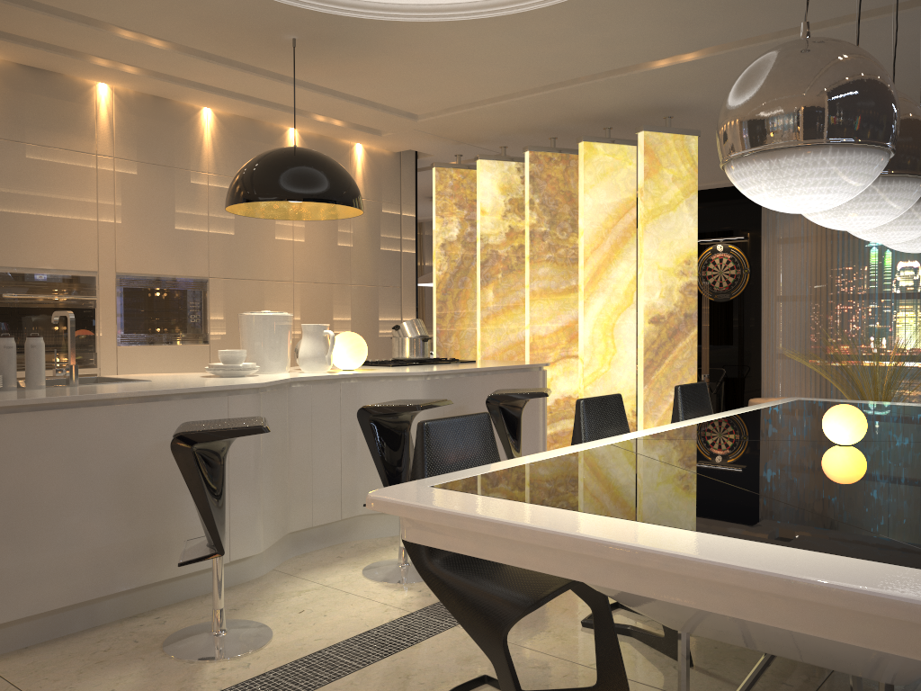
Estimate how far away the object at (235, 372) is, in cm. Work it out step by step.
Opposite edges: (206, 371), (258, 371)
True size ≈ 25.8 cm
Size in the image = 258 - 206 = 52 px
Focal length ≈ 800 px
Depth = focal length * true size / size in the image = 800 * 25.8 / 52 = 396.9 cm
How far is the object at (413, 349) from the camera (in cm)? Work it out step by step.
Opposite edges: (392, 347), (431, 348)
True size ≈ 25.4 cm
Size in the image = sqrt((431 - 392)^2 + (348 - 347)^2) = 39 px
Depth = focal length * true size / size in the image = 800 * 25.4 / 39 = 521.0 cm
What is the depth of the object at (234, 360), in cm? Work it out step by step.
Opposite edges: (219, 357), (245, 357)
True size ≈ 13.2 cm
Size in the image = 245 - 219 = 26 px
Depth = focal length * true size / size in the image = 800 * 13.2 / 26 = 406.2 cm
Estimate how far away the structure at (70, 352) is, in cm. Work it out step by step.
Opposite edges: (66, 310), (69, 386)
True size ≈ 31.4 cm
Size in the image = sqrt((69 - 66)^2 + (386 - 310)^2) = 76 px
Depth = focal length * true size / size in the image = 800 * 31.4 / 76 = 330.5 cm
